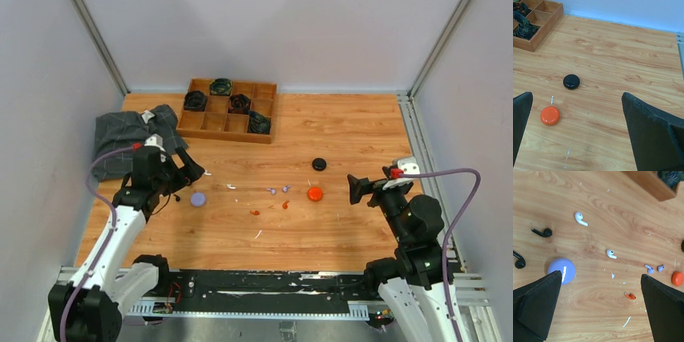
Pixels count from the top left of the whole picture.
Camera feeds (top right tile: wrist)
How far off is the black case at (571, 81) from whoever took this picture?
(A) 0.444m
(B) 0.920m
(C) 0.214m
(A)

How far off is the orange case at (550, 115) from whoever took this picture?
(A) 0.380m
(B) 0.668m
(A)

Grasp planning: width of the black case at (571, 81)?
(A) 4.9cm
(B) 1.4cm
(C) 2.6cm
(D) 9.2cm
(A)

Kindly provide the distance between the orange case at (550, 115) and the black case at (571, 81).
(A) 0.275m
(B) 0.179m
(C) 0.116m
(C)

